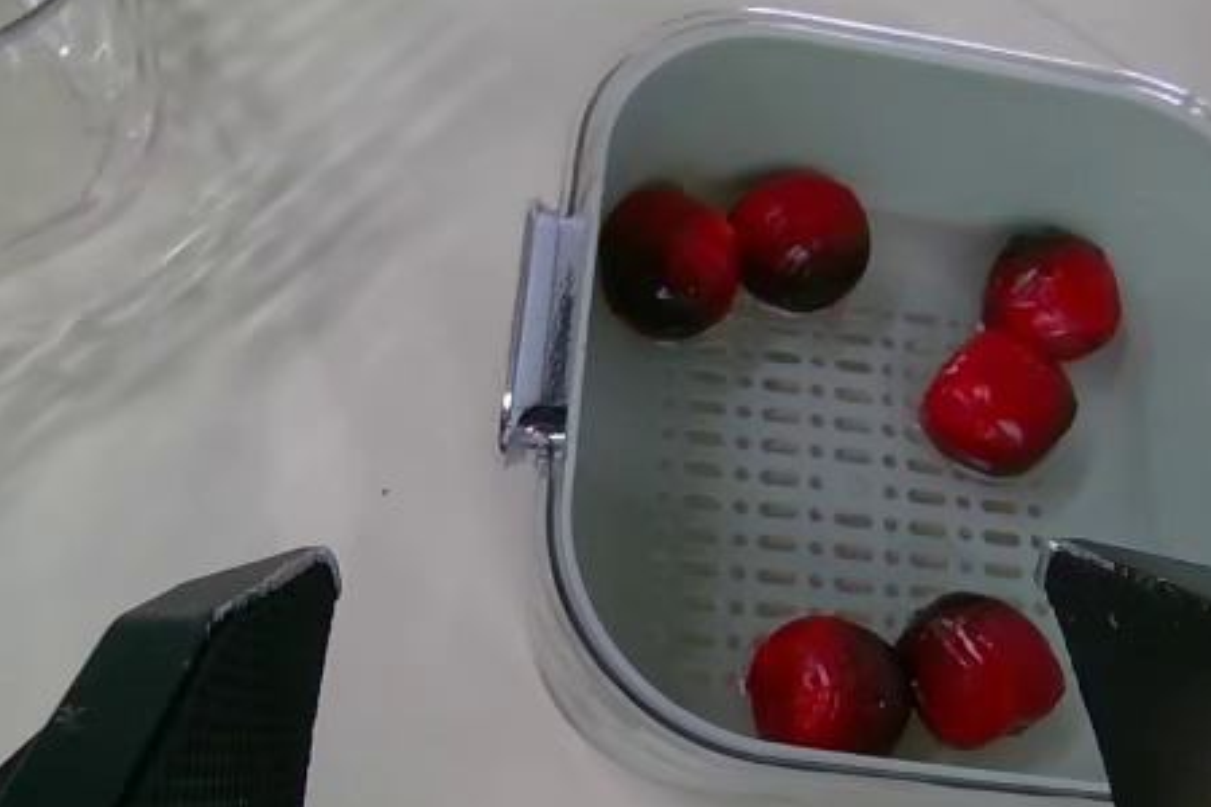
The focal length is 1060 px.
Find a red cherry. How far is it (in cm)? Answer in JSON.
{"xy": [983, 668], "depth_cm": 20.6}
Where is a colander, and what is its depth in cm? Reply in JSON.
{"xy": [744, 480], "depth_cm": 24.0}
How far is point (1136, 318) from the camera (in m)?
0.234
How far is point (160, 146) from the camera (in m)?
0.265
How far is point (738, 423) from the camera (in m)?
0.244
